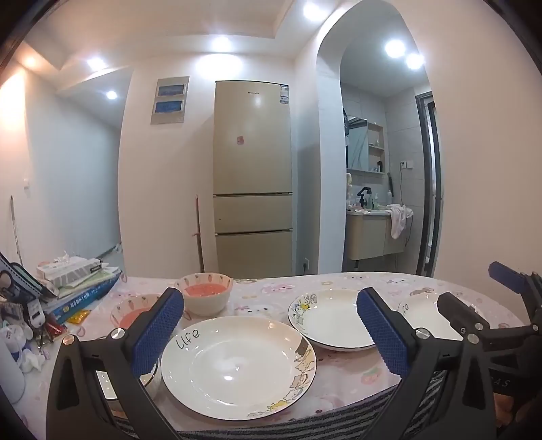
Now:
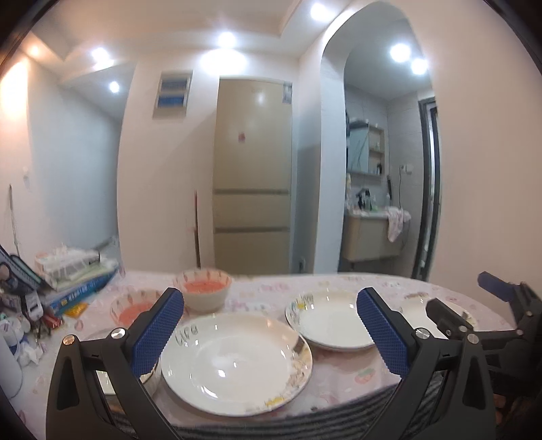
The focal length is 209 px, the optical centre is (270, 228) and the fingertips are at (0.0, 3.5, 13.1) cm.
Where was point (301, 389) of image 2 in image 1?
[304, 392]
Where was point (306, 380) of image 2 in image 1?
[309, 382]
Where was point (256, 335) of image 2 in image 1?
[258, 338]
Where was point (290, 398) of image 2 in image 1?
[293, 401]
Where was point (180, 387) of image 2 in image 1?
[181, 392]
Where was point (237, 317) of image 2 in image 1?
[239, 320]
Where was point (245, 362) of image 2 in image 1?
[247, 365]
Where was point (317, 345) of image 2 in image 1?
[321, 345]
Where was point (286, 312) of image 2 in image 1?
[289, 314]
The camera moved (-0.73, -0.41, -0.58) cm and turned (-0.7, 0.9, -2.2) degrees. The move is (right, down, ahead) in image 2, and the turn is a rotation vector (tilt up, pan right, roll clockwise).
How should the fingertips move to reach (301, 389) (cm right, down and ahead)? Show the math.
Match in image 1: (304, 392)
Lens distortion: too large to triangulate
Depth ≈ 18.4 cm
Right of the camera ≈ 3.5 cm
Down from the camera ≈ 18.5 cm
Offset = (right, down, depth) - fingertips = (3.5, 18.5, 18.4) - (0.0, 3.5, 13.1) = (3.5, 15.0, 5.3) cm
Between the fingers? no
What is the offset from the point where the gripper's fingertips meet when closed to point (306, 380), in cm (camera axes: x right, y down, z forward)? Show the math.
Match in image 1: (309, 382)
Lens distortion: too large to triangulate
Depth ≈ 19.5 cm
Right of the camera ≈ 4.2 cm
Down from the camera ≈ 18.0 cm
Offset = (right, down, depth) - fingertips = (4.2, 18.0, 19.5) - (0.0, 3.5, 13.1) = (4.2, 14.5, 6.4) cm
Between the fingers? no
